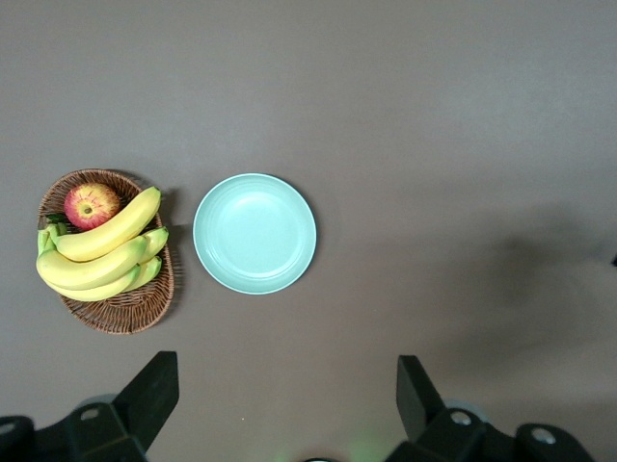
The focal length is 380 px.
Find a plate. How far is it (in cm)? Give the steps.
Location: (255, 234)
Opposite edges: (193, 233), (316, 233)
Size in pixels = 316 - 193 = 123 px
Actual size ≈ 19.9 cm
Depth = focal length * actual size / size in pixels = 380 * 19.9 / 123 = 61.5 cm
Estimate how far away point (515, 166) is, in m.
0.590
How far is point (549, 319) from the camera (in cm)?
63.9
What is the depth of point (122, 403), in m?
0.114
